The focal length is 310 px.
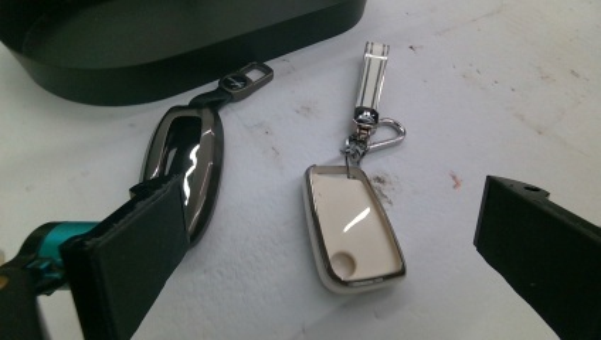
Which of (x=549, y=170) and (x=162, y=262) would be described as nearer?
(x=162, y=262)

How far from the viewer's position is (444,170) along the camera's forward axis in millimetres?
196

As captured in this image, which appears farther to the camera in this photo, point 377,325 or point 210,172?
point 210,172

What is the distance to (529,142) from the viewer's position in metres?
0.218

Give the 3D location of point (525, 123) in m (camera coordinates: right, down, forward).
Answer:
(0.168, -0.035, 0.228)

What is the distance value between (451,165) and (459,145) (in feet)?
0.068

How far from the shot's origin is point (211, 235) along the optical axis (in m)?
0.158

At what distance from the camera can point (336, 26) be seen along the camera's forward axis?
0.848ft

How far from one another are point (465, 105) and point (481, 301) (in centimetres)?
14.5

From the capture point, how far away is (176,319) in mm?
136

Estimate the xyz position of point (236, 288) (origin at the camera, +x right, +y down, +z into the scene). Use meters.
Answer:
(-0.031, 0.056, 0.145)

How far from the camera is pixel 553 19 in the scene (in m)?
0.324

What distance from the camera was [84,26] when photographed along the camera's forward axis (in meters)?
0.240

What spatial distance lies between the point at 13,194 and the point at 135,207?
144 millimetres

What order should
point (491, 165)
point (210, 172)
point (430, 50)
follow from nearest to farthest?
point (210, 172)
point (491, 165)
point (430, 50)

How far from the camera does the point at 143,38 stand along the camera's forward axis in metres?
0.238
